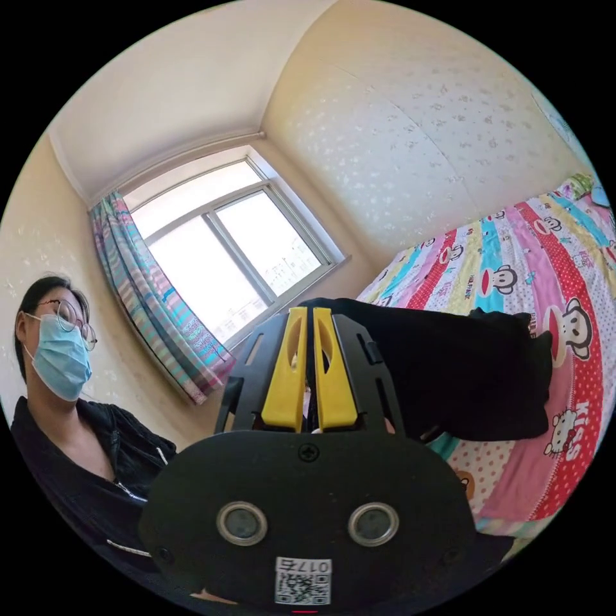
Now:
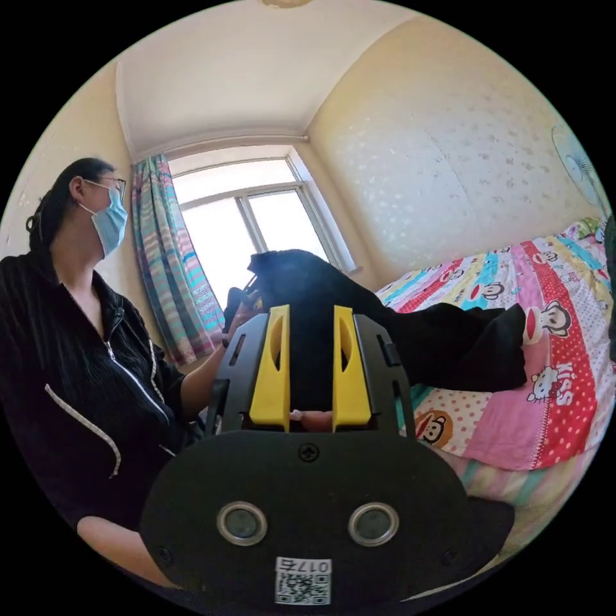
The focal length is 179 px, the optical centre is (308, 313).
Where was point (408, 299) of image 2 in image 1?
[411, 293]
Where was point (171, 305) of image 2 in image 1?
[165, 352]
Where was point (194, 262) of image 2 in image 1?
[175, 298]
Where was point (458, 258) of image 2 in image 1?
[451, 230]
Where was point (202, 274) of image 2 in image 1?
[187, 308]
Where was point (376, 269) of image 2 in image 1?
[366, 254]
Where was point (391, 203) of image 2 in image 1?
[367, 182]
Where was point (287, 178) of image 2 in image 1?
[252, 179]
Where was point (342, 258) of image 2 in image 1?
[328, 250]
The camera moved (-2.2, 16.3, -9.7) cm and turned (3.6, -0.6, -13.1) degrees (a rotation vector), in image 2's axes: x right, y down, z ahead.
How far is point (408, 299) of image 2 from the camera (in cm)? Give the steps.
Same point in image 1: (411, 293)
Lens distortion: too large to triangulate
Depth ≈ 100.3 cm
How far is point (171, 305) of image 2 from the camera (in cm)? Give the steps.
Same point in image 1: (165, 352)
Lens distortion: too large to triangulate
Depth ≈ 116.0 cm
